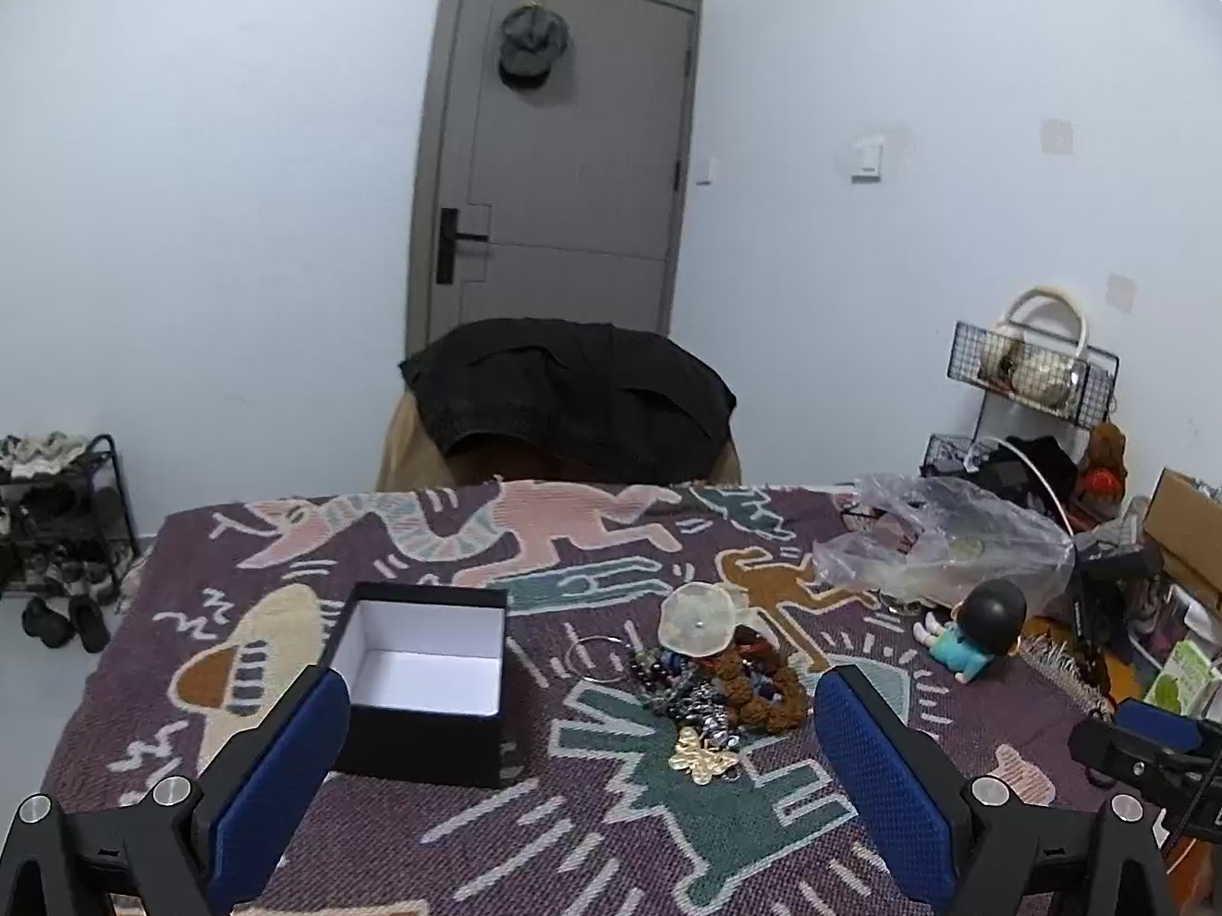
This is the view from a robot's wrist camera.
**Question:** Could you figure out which of the dark jacket @ <621, 406> and the patterned blanket @ <596, 910> is farther away?
**Answer:** The dark jacket

